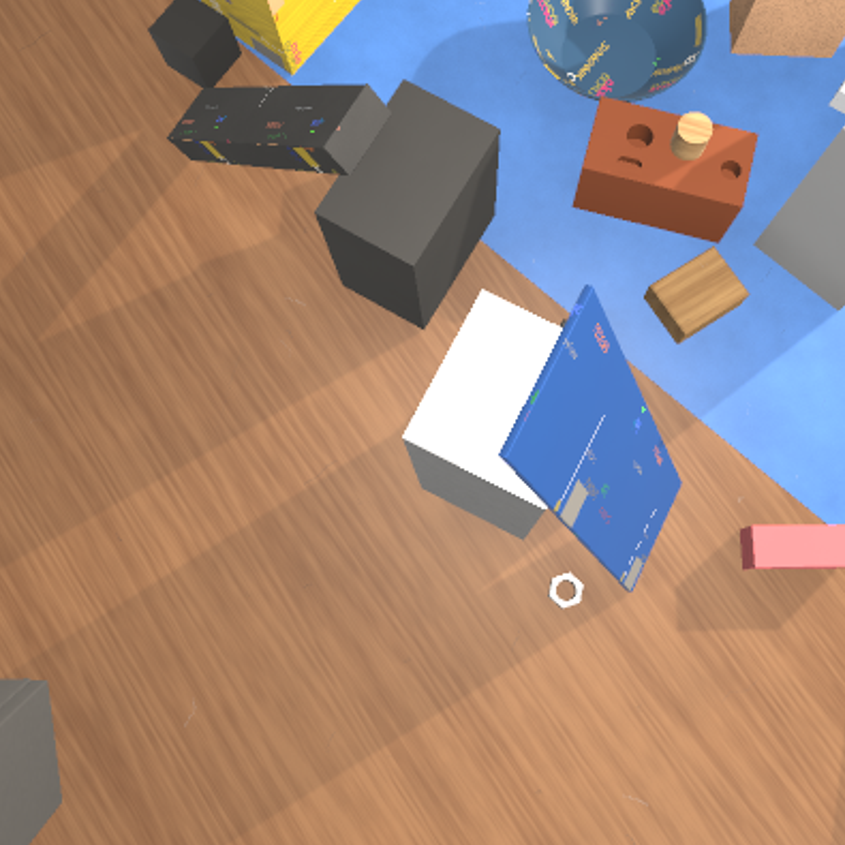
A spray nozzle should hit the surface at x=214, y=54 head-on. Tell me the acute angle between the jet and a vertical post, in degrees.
90
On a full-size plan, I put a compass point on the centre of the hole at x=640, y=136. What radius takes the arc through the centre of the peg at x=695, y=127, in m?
0.030
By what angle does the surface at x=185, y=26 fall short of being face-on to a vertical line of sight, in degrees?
0
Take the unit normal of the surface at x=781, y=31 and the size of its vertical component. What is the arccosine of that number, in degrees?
90
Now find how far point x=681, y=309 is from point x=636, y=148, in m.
0.106
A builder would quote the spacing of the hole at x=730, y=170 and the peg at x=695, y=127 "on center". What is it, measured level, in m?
0.032
